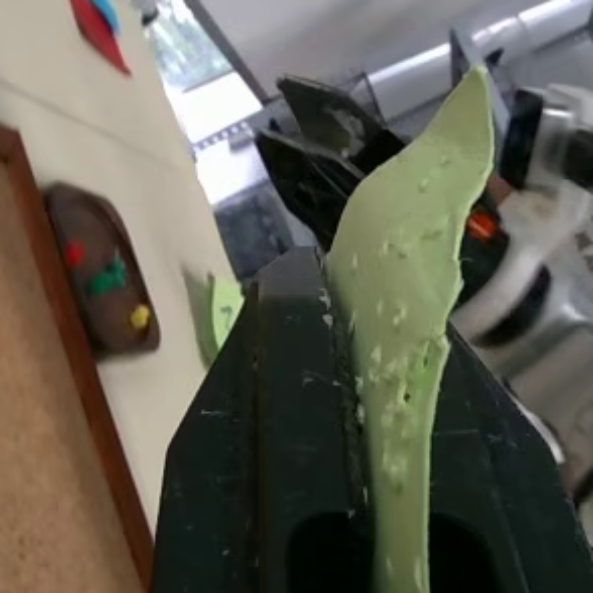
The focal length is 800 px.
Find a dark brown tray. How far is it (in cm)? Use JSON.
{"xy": [83, 220], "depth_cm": 38.6}
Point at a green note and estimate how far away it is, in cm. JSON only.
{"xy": [394, 261], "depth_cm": 7.7}
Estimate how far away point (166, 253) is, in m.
0.535
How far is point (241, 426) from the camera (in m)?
0.067
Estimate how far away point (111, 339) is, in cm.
36.5
